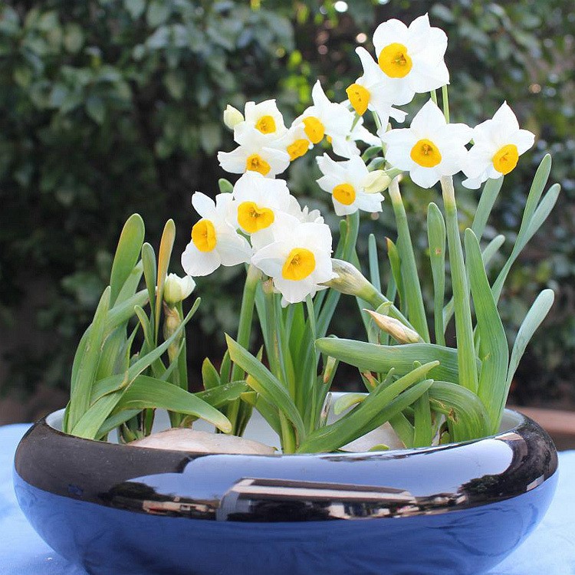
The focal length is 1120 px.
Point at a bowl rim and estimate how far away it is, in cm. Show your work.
Location: (506, 430)
Opposite edges: (34, 426), (533, 422)
Size in pixels = √((533 − 34)² + (426 − 422)²) = 499 px
True size ≈ 24.8 cm
Distance from the camera = focal length × true size ÷ size in pixels = 1120 × 24.8 ÷ 499 = 55.7 cm
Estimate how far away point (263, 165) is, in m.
0.580
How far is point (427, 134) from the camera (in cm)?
52.4
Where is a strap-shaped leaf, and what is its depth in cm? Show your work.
Location: (487, 333)
Opposite edges: (468, 228), (497, 428)
Size in pixels = √((497 − 468)² + (428 − 228)²) = 202 px
True size ≈ 9.7 cm
Distance from the camera = focal length × true size ÷ size in pixels = 1120 × 9.7 ÷ 202 = 53.8 cm
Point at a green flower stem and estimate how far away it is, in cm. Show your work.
Location: (459, 291)
Opposite edges: (447, 176), (470, 389)
Size in pixels = √((470 − 447)² + (389 − 176)²) = 214 px
True size ≈ 10.2 cm
Distance from the camera = focal length × true size ÷ size in pixels = 1120 × 10.2 ÷ 214 = 53.4 cm
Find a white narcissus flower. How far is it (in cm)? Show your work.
Location: (428, 146)
Opposite edges: (386, 153), (471, 138)
Size in pixels = √((471 − 386)² + (153 − 138)²) = 86 px
True size ≈ 4.0 cm
Distance from the camera = focal length × true size ÷ size in pixels = 1120 × 4.0 ÷ 86 = 52.1 cm
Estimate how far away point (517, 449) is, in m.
0.494
